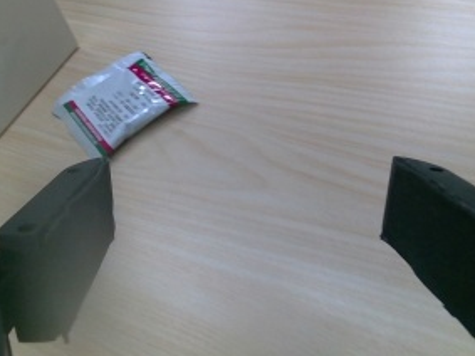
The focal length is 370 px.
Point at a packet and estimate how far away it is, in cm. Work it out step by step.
Position in the image: (126, 94)
Endpoints: (71, 132), (165, 74)
Size in pixels = sqrt((165 - 71)**2 + (132 - 74)**2) = 110 px
Actual size ~ 7.3 cm
Distance = focal length * actual size / size in pixels = 370 * 7.3 / 110 = 24.6 cm
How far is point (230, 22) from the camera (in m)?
0.28
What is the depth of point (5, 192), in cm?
21.8
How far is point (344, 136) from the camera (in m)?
0.21
